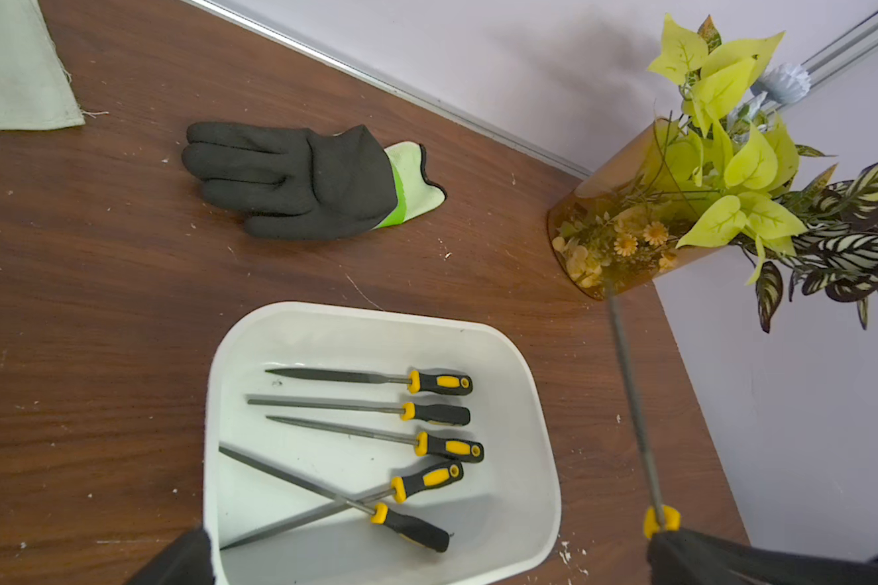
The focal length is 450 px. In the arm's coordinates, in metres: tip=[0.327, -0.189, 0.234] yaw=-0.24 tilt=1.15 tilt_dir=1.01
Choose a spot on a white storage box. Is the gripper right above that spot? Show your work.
White storage box: pixel (307, 584)
Spot straight below the gripper: (195, 576)
Error right in the picture ≈ 0.064 m
Error up in the picture ≈ -0.003 m
Picture right, in the arm's axes = (cos(yaw), sin(yaw)) = (cos(-0.24), sin(-0.24)) = (0.971, -0.238)
Picture up, in the arm's axes = (-sin(yaw), cos(yaw)) = (0.238, 0.971)
Move = error right × picture right + error up × picture up = 0.064 × (0.971, -0.238) + (-0.003) × (0.238, 0.971) = (0.061, -0.018) m
Target = tip + move = (0.327, -0.189) + (0.061, -0.018) = (0.388, -0.207) m
Length of the move = √(0.061² + (-0.018)²) = 0.064 m
Lined up (within 0.02 m)? 0.064 ≥ 0.02, so no
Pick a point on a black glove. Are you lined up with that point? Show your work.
Black glove: pixel (311, 183)
Spot straight below the gripper: (195, 576)
Error right in the picture ≈ 0.018 m
Error up in the picture ≈ 0.269 m
Picture right, in the arm's axes = (cos(yaw), sin(yaw)) = (cos(-0.24), sin(-0.24)) = (0.971, -0.238)
Picture up, in the arm's axes = (-sin(yaw), cos(yaw)) = (0.238, 0.971)
Move = error right × picture right + error up × picture up = 0.018 × (0.971, -0.238) + 0.269 × (0.238, 0.971) = (0.081, 0.257) m
Target = tip + move = (0.327, -0.189) + (0.081, 0.257) = (0.408, 0.068) m
Length of the move = √(0.081² + 0.257²) = 0.269 m
Lined up (within 0.02 m)? 0.269 ≥ 0.02, so no
